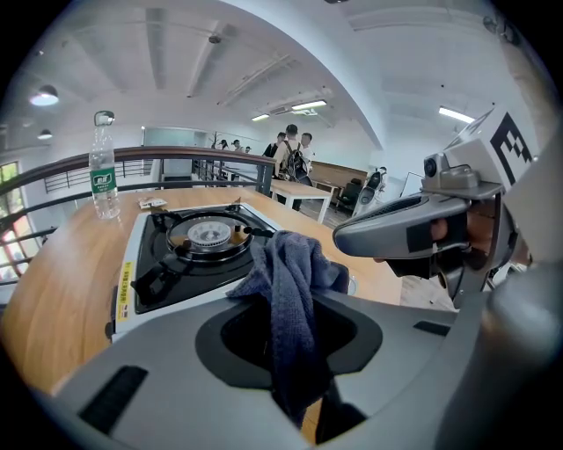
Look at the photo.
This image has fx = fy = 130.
The real-world distance between the surface at x=175, y=305 and the stove near x=190, y=250 is approximately 7.5 cm.
The direct distance between the surface at x=312, y=228 and the cloth near x=295, y=282 works out to 41.2 cm.
The estimated depth of the cloth near x=295, y=282 from the camera is 8.6 cm.
Behind the surface at x=175, y=305, at a greater camera distance, sits the surface at x=172, y=177, by 381.2 cm.
The straight-line distance between the surface at x=170, y=182 and the surface at x=172, y=177 is 484.2 cm.
The stove near x=190, y=250 lies at roughly 14.5 cm from the camera.
Seen from the camera, the surface at x=312, y=228 lies at a depth of 48.4 cm.
